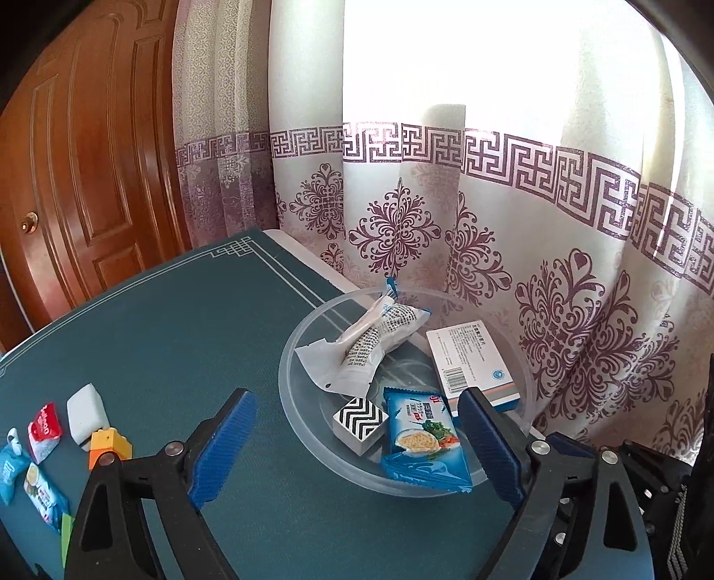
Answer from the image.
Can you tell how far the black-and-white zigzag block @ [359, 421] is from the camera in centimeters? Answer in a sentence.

The black-and-white zigzag block @ [359, 421] sits about 18.5 cm away.

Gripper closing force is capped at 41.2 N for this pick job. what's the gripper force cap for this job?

The closing force is capped at 41.2 N.

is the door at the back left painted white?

no, it's reddish-brown

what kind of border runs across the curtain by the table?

purple Greek key pattern

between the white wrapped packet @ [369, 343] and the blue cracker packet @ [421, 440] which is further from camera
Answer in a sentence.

The white wrapped packet is further away.

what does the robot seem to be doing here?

It looks like it's picking or placing small packaged items at a clear bowl on the table.

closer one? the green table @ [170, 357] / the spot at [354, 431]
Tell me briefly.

The spot at [354, 431].

